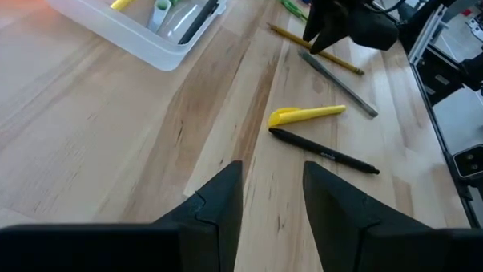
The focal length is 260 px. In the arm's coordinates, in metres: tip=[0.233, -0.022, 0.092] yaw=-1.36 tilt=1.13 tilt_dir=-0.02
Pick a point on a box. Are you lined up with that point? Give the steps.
Box: at (81, 0)
Where the gripper would land if lowered vertically: (204, 245)
Offset right in the image ≈ -0.137 m
Offset up in the image ≈ 0.153 m
Image right, in the arm's axes = (cos(yaw), sin(yaw)) = (cos(-1.36), sin(-1.36)) = (0.209, -0.978)
Image up, in the arm's axes = (-sin(yaw), cos(yaw)) = (0.978, 0.209)
Move = offset right × image right + offset up × image up = -0.137 × (0.209, -0.978) + 0.153 × (0.978, 0.209) = (0.121, 0.166) m
Goal = tip + move = (0.233, -0.022) + (0.121, 0.166) = (0.354, 0.144) m
Distance to move = √(0.121² + 0.166²) = 0.205 m
Lined up (within 0.02 m)? 0.205 ≥ 0.02, so no
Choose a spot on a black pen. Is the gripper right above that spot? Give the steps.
Black pen: at (282, 135)
Where the gripper would land if lowered vertically: (204, 245)
Offset right in the image ≈ 0.065 m
Offset up in the image ≈ 0.115 m
Image right, in the arm's axes = (cos(yaw), sin(yaw)) = (cos(-1.36), sin(-1.36)) = (0.209, -0.978)
Image up, in the arm's axes = (-sin(yaw), cos(yaw)) = (0.978, 0.209)
Move = offset right × image right + offset up × image up = 0.065 × (0.209, -0.978) + 0.115 × (0.978, 0.209) = (0.126, -0.040) m
Goal = tip + move = (0.233, -0.022) + (0.126, -0.040) = (0.359, -0.062) m
Distance to move = √(0.126² + (-0.040)²) = 0.132 m
Lined up (within 0.02 m)? 0.132 ≥ 0.02, so no
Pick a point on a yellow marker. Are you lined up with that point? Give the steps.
Yellow marker: at (284, 115)
Where the gripper would land if lowered vertically: (204, 245)
Offset right in the image ≈ 0.065 m
Offset up in the image ≈ 0.137 m
Image right, in the arm's axes = (cos(yaw), sin(yaw)) = (cos(-1.36), sin(-1.36)) = (0.209, -0.978)
Image up, in the arm's axes = (-sin(yaw), cos(yaw)) = (0.978, 0.209)
Move = offset right × image right + offset up × image up = 0.065 × (0.209, -0.978) + 0.137 × (0.978, 0.209) = (0.148, -0.035) m
Goal = tip + move = (0.233, -0.022) + (0.148, -0.035) = (0.381, -0.057) m
Distance to move = √(0.148² + (-0.035)²) = 0.152 m
Lined up (within 0.02 m)? 0.152 ≥ 0.02, so no
